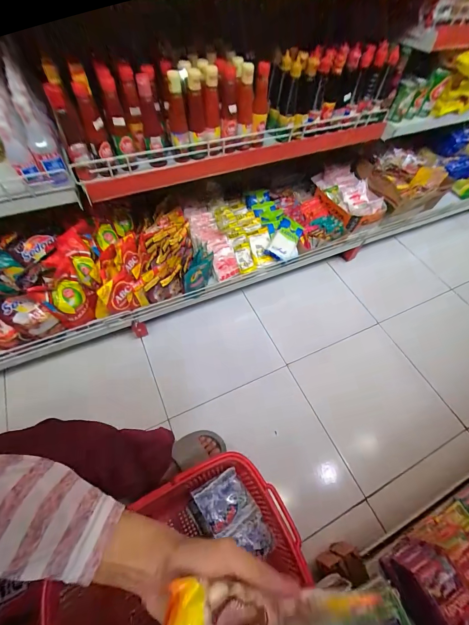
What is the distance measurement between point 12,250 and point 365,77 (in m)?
0.972

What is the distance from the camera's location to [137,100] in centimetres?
59.6

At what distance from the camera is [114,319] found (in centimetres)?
75.8

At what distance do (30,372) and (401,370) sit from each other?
1150 millimetres

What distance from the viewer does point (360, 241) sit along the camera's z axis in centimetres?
104.2

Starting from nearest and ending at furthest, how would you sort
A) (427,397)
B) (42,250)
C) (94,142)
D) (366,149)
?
(94,142) < (42,250) < (427,397) < (366,149)

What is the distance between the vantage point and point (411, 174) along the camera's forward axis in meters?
0.971

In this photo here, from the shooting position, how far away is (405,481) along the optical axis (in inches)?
29.23

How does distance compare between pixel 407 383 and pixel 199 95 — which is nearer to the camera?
pixel 199 95

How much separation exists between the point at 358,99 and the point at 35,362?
117.6cm

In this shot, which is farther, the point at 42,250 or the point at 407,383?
the point at 407,383

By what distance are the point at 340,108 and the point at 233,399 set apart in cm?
86.3

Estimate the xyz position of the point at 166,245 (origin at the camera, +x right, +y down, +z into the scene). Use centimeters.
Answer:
(-20.7, -20.5, 83.4)

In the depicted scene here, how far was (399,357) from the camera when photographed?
2.899ft

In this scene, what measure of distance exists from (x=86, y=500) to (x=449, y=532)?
2.203ft

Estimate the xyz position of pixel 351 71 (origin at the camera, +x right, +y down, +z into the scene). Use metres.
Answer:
(0.280, -0.575, 0.653)

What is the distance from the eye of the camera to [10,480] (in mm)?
239

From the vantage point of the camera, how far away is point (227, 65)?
588 mm

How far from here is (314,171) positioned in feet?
3.586

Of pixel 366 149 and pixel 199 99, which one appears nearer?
pixel 199 99

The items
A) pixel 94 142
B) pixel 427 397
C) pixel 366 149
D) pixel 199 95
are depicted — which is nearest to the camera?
pixel 94 142

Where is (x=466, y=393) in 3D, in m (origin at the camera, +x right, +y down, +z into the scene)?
(0.745, 0.260, 0.881)

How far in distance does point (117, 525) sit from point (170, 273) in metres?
0.622
